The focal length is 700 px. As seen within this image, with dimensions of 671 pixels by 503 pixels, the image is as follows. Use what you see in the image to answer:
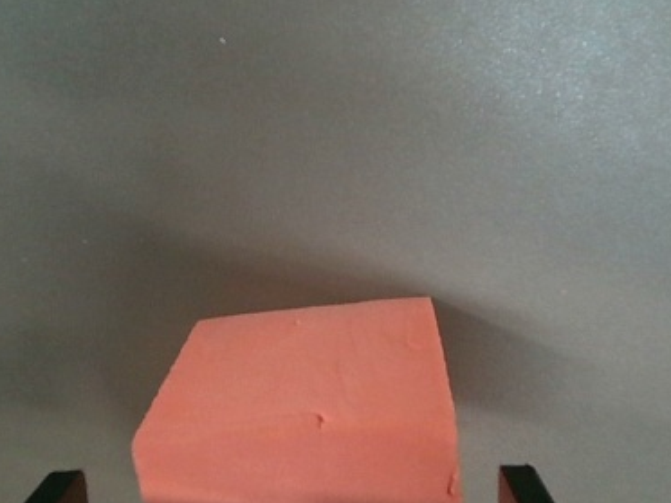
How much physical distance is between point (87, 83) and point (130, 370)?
0.258 ft

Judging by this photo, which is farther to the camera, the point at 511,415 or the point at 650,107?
the point at 511,415

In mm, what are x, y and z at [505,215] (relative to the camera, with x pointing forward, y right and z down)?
(176, 43, -9)

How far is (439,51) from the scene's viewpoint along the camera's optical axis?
0.16 meters

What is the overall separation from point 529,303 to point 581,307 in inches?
0.54

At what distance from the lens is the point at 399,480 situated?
0.13m

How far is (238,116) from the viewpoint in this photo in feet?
0.56

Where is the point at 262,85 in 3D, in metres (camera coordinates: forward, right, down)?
(0.169, -0.018, -0.041)

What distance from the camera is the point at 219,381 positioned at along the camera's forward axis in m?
0.15

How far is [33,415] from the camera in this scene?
7.96 inches

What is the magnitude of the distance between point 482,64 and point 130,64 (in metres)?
0.09

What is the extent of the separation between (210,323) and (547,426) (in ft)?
0.32

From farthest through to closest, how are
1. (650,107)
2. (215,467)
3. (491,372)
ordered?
(491,372), (650,107), (215,467)

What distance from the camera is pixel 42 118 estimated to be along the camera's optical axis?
6.86 inches

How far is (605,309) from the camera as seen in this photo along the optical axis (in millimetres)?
183

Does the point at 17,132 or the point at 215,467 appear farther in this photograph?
the point at 17,132

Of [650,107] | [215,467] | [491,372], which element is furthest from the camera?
[491,372]

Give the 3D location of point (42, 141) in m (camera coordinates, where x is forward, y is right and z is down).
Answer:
(0.176, -0.074, -0.028)

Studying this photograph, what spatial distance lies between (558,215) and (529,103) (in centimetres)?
3.0

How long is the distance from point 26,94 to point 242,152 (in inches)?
2.20

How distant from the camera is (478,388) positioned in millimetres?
192

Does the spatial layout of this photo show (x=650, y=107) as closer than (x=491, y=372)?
Yes

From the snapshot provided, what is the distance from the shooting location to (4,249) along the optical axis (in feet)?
0.61
